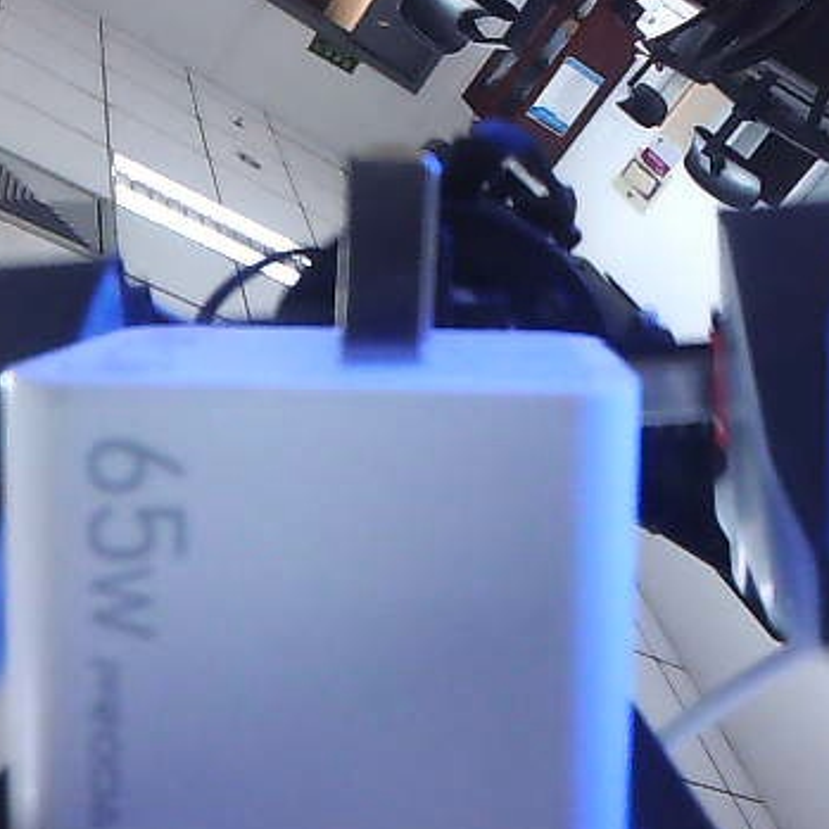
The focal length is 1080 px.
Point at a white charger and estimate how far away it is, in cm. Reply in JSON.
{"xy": [319, 606], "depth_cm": 7.2}
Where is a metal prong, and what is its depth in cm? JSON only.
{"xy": [390, 260], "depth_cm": 8.3}
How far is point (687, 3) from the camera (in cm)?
491.1
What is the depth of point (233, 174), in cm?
557.9
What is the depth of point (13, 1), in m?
5.61
